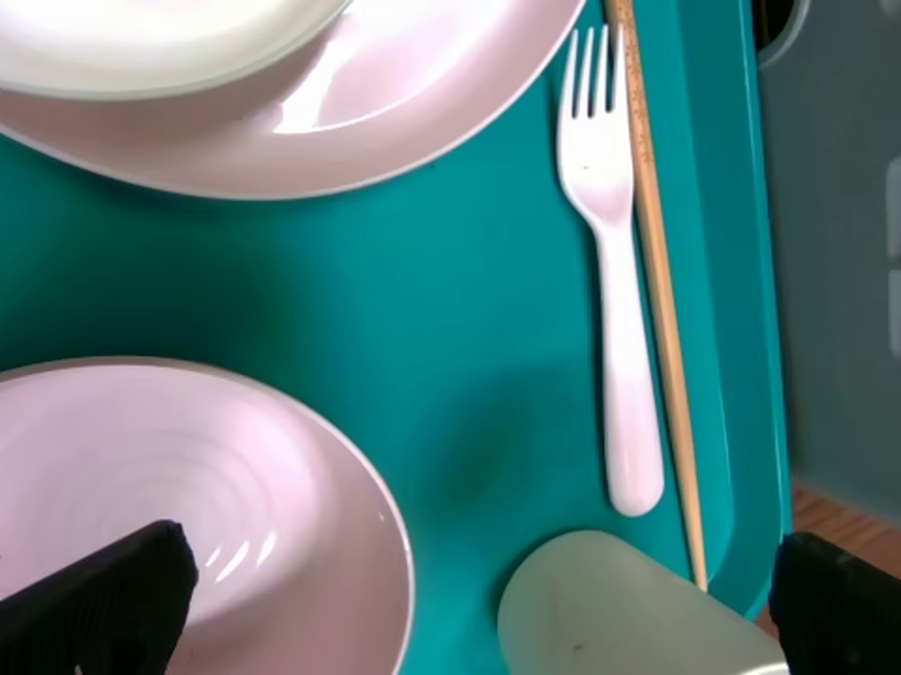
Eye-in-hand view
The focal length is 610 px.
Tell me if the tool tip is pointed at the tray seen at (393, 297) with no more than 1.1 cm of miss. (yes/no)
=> No.
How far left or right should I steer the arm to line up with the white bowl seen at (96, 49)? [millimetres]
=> Left by 86 mm.
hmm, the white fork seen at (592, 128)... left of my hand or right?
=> Right.
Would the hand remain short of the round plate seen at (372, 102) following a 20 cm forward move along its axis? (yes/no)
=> No.
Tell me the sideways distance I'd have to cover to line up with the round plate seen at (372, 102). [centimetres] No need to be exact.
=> Left by 3 cm.
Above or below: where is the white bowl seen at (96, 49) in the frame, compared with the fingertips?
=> Above.
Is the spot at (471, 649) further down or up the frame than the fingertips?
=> Down.
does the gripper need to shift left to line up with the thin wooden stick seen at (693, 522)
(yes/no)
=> No.
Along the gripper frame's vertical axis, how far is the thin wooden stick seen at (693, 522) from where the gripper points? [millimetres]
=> Down by 93 mm.
